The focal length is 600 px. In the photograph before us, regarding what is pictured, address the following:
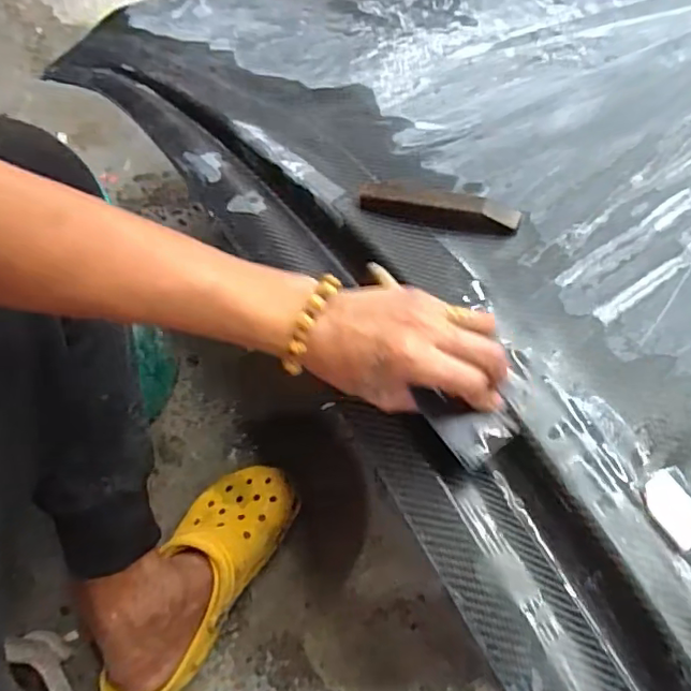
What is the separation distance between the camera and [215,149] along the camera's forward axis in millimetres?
634

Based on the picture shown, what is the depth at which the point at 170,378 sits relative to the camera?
84.5cm

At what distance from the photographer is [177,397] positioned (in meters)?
0.845

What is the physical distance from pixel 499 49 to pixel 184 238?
1.415 ft

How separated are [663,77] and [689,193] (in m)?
0.135

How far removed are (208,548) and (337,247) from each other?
0.339 metres

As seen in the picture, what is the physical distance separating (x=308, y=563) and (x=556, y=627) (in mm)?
404

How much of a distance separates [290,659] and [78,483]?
0.291 meters

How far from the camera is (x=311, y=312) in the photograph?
1.322 ft

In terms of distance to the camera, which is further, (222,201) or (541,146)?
(222,201)

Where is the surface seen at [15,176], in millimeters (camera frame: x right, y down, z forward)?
(-169, -89, 364)

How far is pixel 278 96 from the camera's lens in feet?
2.122

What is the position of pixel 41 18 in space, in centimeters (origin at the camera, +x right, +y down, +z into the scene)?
(-57.5, -64.1, 133.6)

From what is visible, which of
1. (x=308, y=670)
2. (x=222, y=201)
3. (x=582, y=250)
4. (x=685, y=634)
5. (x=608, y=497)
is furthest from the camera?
(x=308, y=670)

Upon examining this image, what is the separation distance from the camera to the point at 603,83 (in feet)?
1.753

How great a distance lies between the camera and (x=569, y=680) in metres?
0.335

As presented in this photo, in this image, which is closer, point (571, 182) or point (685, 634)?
point (685, 634)

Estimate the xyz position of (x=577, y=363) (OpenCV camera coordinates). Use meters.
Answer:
(0.174, 0.014, 0.422)

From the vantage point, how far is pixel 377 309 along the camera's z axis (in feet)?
1.314

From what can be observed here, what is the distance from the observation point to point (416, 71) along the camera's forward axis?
0.633 m

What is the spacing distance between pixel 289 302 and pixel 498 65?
1.289ft

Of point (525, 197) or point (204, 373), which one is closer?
point (525, 197)

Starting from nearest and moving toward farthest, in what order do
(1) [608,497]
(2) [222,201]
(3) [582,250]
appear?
(1) [608,497] → (3) [582,250] → (2) [222,201]
